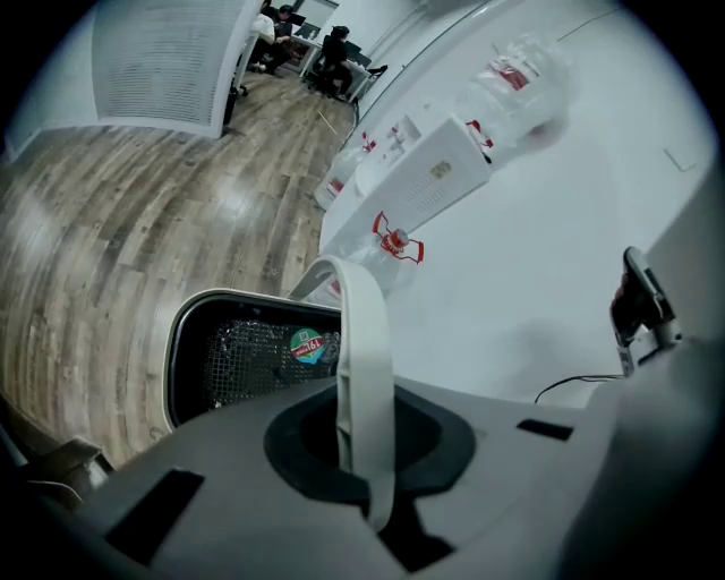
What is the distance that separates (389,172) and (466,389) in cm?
71.8

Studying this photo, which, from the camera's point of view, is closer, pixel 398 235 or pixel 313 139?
pixel 398 235

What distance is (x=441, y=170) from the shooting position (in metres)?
0.455

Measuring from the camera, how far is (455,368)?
18.79 inches

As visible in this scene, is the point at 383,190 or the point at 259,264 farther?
the point at 259,264

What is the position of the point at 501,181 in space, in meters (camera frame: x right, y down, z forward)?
(0.473, -0.364, 0.428)

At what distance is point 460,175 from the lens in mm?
461

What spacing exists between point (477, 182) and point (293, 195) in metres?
0.988

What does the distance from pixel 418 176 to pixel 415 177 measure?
0.038 feet

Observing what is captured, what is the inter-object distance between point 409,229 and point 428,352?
0.522 meters

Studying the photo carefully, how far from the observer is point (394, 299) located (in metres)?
0.759

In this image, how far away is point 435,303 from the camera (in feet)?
1.943

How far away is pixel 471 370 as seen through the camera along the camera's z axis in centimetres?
43.5

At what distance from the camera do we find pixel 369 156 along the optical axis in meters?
0.635

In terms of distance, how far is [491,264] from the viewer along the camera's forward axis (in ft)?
1.473

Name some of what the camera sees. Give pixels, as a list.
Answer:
- container (245, 350)
- white bail handle (365, 341)

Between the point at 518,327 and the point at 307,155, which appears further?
the point at 307,155

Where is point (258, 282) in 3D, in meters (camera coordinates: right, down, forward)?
(-0.460, -0.030, 0.705)
